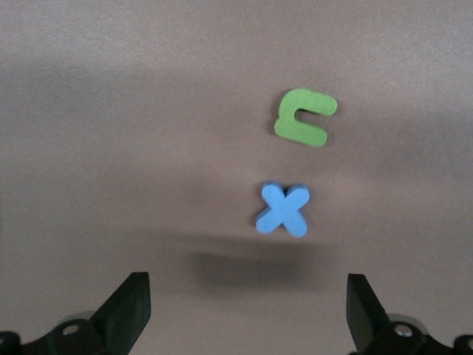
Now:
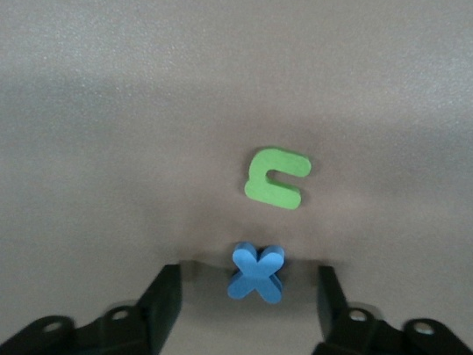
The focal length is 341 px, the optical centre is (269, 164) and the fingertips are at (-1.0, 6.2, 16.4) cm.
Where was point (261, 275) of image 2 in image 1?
[289, 210]
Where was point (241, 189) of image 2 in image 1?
[271, 128]
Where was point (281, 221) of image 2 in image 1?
[308, 158]
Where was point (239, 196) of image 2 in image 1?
[268, 135]
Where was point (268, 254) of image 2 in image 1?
[296, 190]
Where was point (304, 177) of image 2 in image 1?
[330, 116]
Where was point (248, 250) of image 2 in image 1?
[276, 187]
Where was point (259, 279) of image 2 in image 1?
[286, 214]
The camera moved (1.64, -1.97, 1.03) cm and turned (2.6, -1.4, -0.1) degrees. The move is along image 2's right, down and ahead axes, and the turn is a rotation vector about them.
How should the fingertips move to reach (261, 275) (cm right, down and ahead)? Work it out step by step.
Same point in image 1: (289, 210)
Lens distortion: small
With the camera's turn undone = (289, 210) rotated by (-2.6, 1.4, 0.1) degrees = (297, 226)
Parallax in y = 226 - 275 = -49 px
Pixels from centre = 226 - 164 = 62 px
Depth = (focal length × move down - pixels from centre × move ahead) / parallax = (341 × (-1.97) - 62 × 1.03) / (-49) = (-671.77 - 63.86) / (-49) = -735.63 / (-49) = 15.0 cm
Right of the camera = (x - centre x) × depth / focal length = (261 - 269) × 15.0 / 341 = -0.4 cm
Down from the camera = (y - centre y) × depth / focal length = (275 - 164) × 15.0 / 341 = 4.9 cm
From the fingertips = (right, down, depth) - fingertips = (-0.4, 4.9, 15.0) - (-1.0, 6.2, 16.4) = (0.6, -1.3, -1.4) cm
Between the fingers? maybe
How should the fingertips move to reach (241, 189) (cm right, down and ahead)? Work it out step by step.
Same point in image 1: (271, 128)
Lens distortion: small
With the camera's turn undone = (271, 128) rotated by (-2.6, 1.4, 0.1) degrees = (279, 144)
Parallax in y = 144 - 189 = -45 px
Pixels from centre = 144 - 164 = -20 px
Depth = (focal length × move down - pixels from centre × move ahead) / parallax = (341 × (-1.97) - (-20) × 1.03) / (-45) = (-671.77 - (-20.6)) / (-45) = -651.17 / (-45) = 14.5 cm
Right of the camera = (x - centre x) × depth / focal length = (241 - 269) × 14.5 / 341 = -1.2 cm
Down from the camera = (y - centre y) × depth / focal length = (189 - 164) × 14.5 / 341 = 1.1 cm
From the fingertips = (right, down, depth) - fingertips = (-1.2, 1.1, 14.5) - (-1.0, 6.2, 16.4) = (-0.2, -5.1, -1.9) cm
Between the fingers? no
